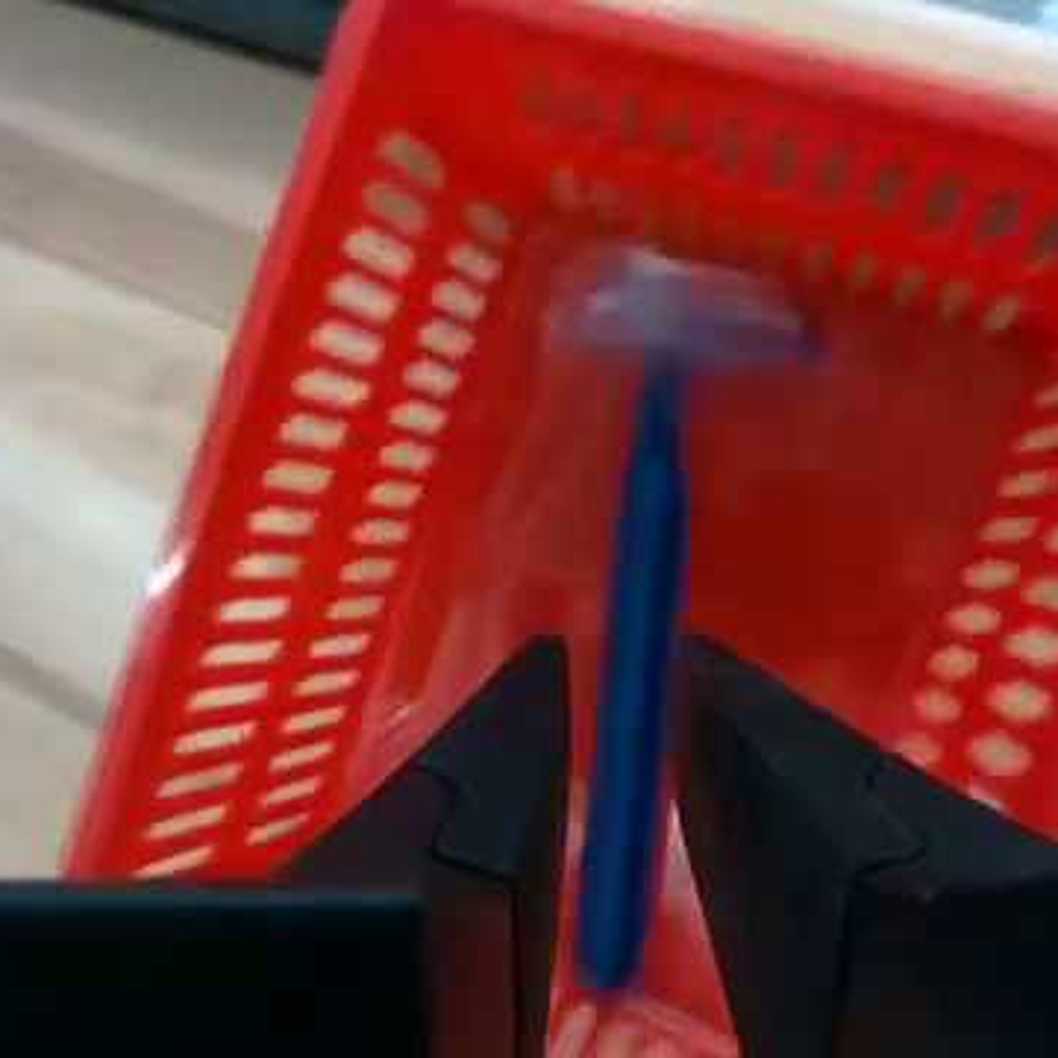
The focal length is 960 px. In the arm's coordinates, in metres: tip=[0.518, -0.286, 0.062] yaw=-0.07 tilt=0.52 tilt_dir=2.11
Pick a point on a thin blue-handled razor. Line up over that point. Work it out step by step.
Thin blue-handled razor: at (636, 636)
Going straight down, the gripper lands at: (715, 653)
Offset right in the image ≈ -0.010 m
Offset up in the image ≈ 0.003 m
Image right, in the arm's axes = (cos(yaw), sin(yaw)) = (cos(-0.07), sin(-0.07)) = (0.998, -0.070)
Image up, in the arm's axes = (-sin(yaw), cos(yaw)) = (0.070, 0.998)
Move = offset right × image right + offset up × image up = -0.010 × (0.998, -0.070) + 0.003 × (0.070, 0.998) = (-0.010, 0.004) m
Goal = tip + move = (0.518, -0.286) + (-0.010, 0.004) = (0.508, -0.282) m
Distance to move = √((-0.010)² + 0.004²) = 0.011 m
Lined up to begin with (within 0.02 m)? 0.011 < 0.02, so yes
